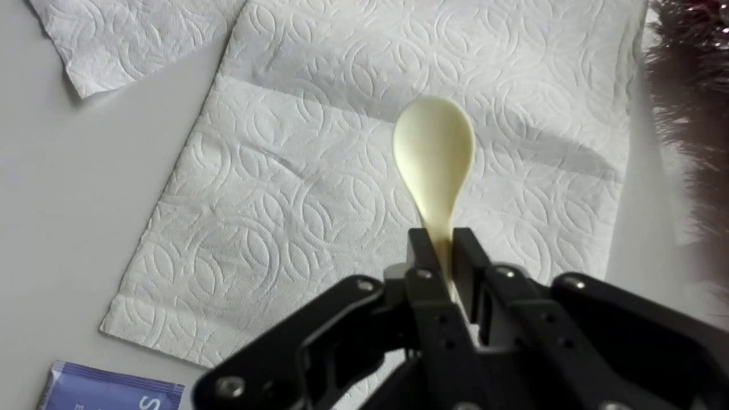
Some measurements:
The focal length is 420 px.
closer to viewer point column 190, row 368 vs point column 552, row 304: Point column 552, row 304
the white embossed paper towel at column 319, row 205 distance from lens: 25.9 centimeters
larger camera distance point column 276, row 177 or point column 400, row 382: Point column 276, row 177
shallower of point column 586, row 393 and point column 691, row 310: Point column 586, row 393
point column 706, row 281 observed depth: 25.0 centimeters
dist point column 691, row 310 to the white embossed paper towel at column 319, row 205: 22.9 centimeters
